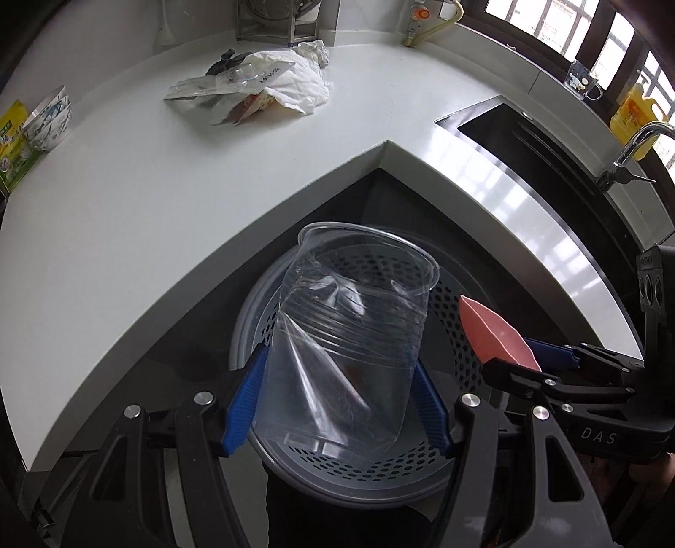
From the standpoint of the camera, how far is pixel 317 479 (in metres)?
0.163

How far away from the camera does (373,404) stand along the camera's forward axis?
0.094m

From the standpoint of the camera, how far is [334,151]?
20.0cm

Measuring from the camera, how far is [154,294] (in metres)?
0.129

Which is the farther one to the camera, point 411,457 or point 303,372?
point 411,457

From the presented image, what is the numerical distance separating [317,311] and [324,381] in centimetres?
2.7

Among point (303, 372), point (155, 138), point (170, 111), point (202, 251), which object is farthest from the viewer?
point (170, 111)

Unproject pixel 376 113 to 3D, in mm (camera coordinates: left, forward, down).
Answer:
(-44, 243, -190)

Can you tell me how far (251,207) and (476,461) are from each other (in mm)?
179

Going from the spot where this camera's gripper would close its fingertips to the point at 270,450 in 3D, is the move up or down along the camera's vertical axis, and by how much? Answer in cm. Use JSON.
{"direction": "down", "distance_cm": 9.2}

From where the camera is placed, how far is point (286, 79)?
0.197 m

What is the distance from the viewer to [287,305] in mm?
104

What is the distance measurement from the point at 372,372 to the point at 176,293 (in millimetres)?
127

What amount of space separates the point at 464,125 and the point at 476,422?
352 millimetres

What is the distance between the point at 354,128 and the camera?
0.724 ft

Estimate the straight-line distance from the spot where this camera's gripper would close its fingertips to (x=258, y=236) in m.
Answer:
0.099

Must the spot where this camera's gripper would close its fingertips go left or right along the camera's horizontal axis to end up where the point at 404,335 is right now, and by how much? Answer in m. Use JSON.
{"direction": "right", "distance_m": 0.027}

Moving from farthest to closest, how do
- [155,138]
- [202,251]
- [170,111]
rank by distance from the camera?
1. [170,111]
2. [155,138]
3. [202,251]

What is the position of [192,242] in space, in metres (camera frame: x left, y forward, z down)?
(0.094, 0.147, -0.026)

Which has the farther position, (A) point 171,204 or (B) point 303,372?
(A) point 171,204

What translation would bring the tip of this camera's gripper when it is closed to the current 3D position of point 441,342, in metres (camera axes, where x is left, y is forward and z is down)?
(-0.140, 0.190, 0.045)

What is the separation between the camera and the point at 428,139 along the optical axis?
232mm

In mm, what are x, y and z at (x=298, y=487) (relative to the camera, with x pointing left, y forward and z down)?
(30, 151, 157)

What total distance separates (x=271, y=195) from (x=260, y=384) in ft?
0.422

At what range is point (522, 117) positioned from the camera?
392 millimetres

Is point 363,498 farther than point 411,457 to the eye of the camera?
No

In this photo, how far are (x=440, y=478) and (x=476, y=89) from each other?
2.212 feet
